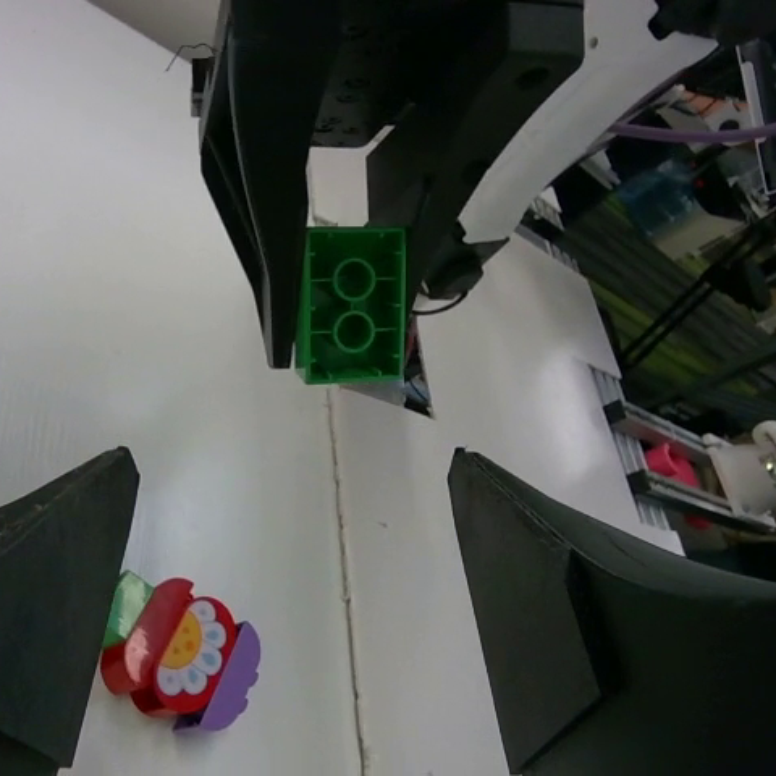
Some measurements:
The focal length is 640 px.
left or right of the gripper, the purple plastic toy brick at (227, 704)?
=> Left.
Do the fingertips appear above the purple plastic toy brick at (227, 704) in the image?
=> Yes.
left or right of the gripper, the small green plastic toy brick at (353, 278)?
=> Right.
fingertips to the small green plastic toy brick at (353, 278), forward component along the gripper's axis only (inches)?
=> Approx. 2.9 in.
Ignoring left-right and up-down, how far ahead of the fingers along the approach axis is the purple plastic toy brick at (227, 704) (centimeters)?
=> Approx. 0.8 cm.
